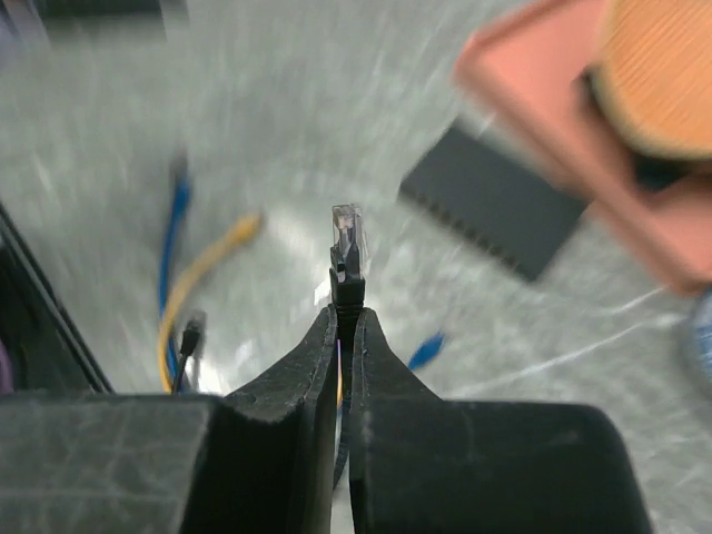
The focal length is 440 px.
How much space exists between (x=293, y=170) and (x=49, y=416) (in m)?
0.449

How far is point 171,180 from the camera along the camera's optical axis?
465 mm

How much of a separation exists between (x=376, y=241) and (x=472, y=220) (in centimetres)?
9.4

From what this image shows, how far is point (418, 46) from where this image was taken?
0.517 m

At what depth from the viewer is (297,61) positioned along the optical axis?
0.515 m

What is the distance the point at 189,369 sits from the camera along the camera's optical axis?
398 mm

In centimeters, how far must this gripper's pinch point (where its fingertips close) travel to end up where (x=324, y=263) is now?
28.2

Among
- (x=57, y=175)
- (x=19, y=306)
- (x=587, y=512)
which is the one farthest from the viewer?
(x=57, y=175)

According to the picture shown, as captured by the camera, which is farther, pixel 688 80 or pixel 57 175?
pixel 57 175

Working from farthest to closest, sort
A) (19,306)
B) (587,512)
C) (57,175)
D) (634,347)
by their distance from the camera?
(57,175) > (19,306) > (634,347) > (587,512)

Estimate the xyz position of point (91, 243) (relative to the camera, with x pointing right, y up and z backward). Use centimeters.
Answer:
(-27.9, 2.2, -44.4)

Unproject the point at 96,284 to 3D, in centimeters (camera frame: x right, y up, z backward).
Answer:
(-26.5, -1.9, -42.9)

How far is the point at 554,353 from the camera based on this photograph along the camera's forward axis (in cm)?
39.3

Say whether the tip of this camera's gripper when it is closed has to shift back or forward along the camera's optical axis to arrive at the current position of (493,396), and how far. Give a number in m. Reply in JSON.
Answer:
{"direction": "forward", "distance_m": 0.233}

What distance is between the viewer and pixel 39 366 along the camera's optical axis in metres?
0.400

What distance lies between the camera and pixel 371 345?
0.106m

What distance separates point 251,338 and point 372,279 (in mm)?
125

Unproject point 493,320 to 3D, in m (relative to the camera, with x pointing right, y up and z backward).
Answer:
(0.119, -0.052, -0.405)

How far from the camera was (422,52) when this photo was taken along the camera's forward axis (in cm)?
51.4

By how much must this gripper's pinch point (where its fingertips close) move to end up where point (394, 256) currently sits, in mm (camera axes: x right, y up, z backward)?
(34, 26, -280)

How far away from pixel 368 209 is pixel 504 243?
137 mm

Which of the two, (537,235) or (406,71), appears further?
(406,71)

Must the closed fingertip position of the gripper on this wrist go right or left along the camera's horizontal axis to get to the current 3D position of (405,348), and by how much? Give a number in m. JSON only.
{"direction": "right", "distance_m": 0.043}

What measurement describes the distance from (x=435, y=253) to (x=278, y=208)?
16.6 cm

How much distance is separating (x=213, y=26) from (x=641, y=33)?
0.478 m

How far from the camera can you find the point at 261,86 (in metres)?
0.504

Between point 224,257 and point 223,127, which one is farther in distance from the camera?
point 223,127
